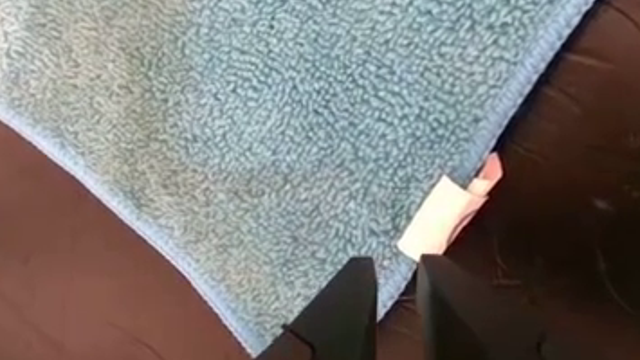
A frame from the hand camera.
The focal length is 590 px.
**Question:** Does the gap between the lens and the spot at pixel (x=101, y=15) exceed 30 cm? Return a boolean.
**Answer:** false

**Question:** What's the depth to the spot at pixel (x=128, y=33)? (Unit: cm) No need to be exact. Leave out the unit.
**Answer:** 16

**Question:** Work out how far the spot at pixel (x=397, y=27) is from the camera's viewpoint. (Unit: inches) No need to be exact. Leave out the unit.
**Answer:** 5

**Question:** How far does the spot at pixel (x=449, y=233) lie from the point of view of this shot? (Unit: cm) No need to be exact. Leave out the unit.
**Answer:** 12

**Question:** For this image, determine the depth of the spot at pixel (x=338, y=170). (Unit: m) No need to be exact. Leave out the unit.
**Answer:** 0.13

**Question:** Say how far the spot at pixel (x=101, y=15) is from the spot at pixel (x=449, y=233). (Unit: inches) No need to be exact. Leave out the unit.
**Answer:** 4

